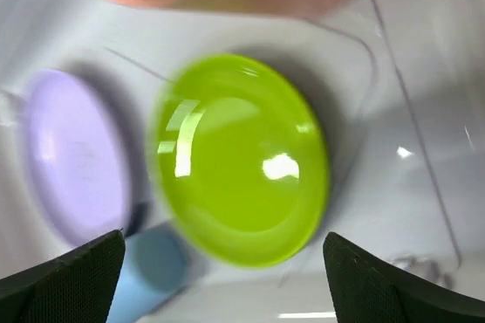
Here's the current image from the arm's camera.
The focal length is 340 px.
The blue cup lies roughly sixteen centimetres from the fingertips.
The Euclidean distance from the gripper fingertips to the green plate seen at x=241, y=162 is eleven centimetres.
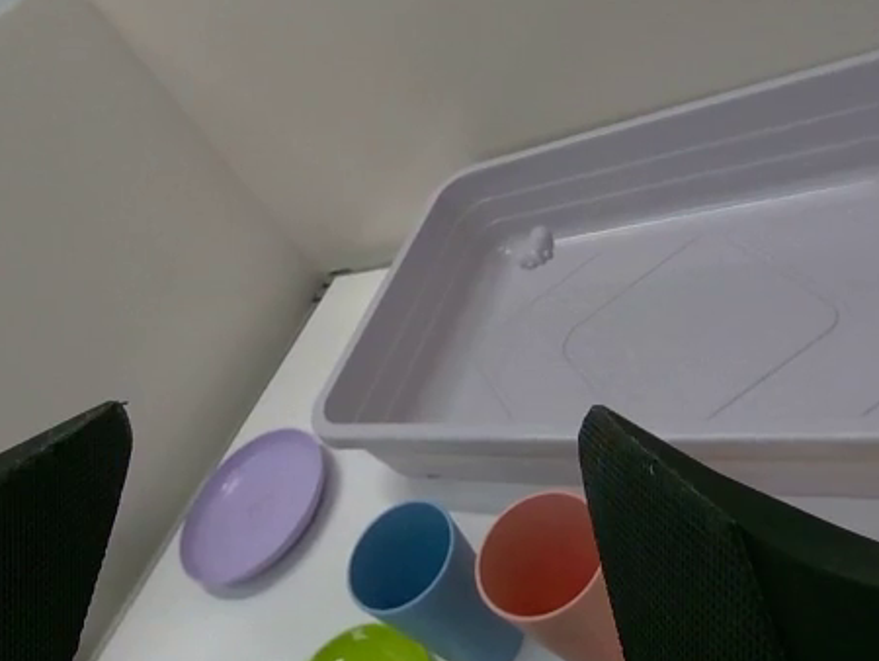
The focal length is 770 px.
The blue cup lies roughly forty-five centimetres from the fingertips.
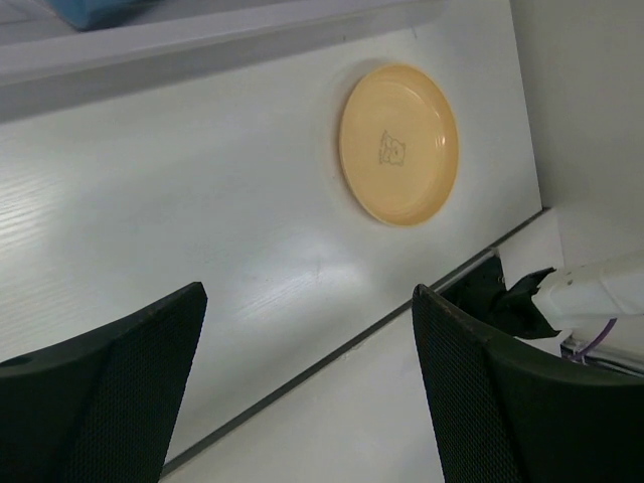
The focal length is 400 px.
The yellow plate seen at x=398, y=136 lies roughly forty centimetres from the fingertips.
